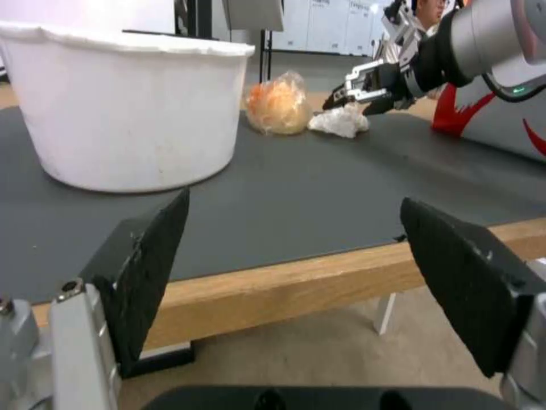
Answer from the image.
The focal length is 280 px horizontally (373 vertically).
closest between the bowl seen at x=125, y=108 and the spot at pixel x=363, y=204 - the bowl seen at x=125, y=108
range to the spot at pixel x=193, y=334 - 16.5 centimetres
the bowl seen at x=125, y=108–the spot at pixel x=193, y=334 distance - 12.6 centimetres
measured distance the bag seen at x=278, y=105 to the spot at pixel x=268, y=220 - 20.8 centimetres
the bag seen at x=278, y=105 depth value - 39.2 centimetres
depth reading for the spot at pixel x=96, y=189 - 22.0 centimetres
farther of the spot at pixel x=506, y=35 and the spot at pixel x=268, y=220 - the spot at pixel x=506, y=35
